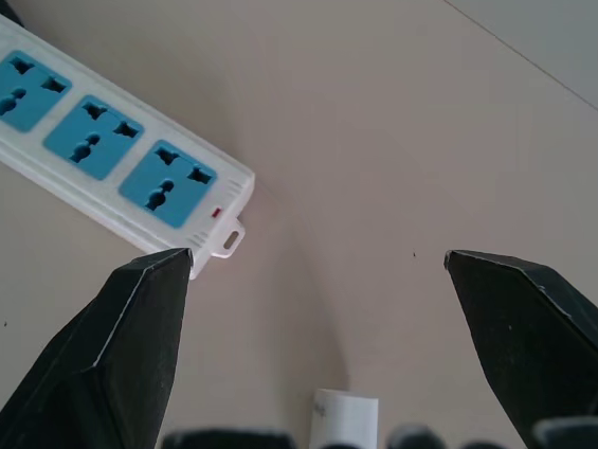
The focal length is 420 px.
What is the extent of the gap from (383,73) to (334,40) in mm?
41

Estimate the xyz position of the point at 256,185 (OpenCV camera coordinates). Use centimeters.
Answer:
(-2.5, -2.2, 24.2)

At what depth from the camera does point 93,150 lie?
0.197 metres

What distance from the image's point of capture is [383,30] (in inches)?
12.09

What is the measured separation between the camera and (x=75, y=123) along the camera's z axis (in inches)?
7.85

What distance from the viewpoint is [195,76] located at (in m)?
0.258

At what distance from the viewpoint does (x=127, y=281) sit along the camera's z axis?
0.239 feet

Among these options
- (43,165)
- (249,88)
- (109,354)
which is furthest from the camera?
(249,88)

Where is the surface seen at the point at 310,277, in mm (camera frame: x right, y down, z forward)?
(6, 29, 231)

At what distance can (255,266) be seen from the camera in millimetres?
225

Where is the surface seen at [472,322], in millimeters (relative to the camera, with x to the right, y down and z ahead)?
(38, 21, 92)

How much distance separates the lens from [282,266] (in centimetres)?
22.9

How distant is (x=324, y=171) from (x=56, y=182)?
14.6cm

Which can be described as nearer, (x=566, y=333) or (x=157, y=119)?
(x=566, y=333)

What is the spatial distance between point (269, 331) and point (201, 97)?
146mm

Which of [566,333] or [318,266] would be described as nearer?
[566,333]

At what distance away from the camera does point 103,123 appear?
0.202 m

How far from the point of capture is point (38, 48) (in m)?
0.206

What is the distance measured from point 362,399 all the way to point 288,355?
1.71 inches

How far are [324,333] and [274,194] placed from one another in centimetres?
8.3

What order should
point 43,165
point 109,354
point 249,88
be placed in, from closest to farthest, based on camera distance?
point 109,354 < point 43,165 < point 249,88

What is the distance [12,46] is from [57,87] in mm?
31
